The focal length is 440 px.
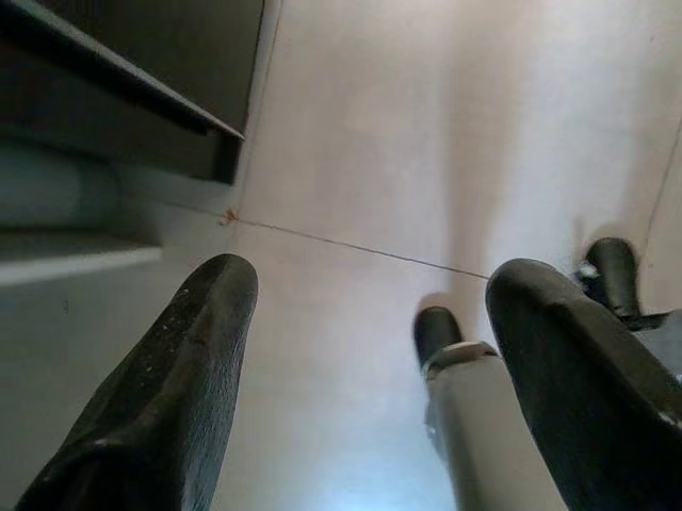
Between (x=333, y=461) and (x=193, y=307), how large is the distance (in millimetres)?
670

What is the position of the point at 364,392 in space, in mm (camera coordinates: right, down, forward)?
(31, 209, 658)

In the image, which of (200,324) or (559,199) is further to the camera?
(559,199)

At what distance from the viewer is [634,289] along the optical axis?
23.89 inches

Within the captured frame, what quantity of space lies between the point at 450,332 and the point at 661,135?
406 millimetres

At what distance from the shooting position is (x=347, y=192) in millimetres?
649

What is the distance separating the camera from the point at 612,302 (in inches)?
23.71

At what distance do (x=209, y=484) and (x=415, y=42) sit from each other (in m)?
0.670

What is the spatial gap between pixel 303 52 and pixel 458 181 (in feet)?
0.983

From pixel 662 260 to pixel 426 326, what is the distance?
1.139 feet

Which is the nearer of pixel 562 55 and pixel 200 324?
pixel 200 324

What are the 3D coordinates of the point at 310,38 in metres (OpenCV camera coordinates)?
(-0.050, -0.321, 0.643)

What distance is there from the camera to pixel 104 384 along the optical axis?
61mm

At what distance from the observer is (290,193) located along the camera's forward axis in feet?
2.153

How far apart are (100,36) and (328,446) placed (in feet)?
1.954

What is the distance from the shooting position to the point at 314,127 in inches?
25.48

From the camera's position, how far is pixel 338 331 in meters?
0.658

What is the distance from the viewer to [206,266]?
95mm

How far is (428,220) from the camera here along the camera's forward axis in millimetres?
639

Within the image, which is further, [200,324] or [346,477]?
[346,477]

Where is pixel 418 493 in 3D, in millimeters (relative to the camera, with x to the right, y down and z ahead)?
(113, 365, 659)
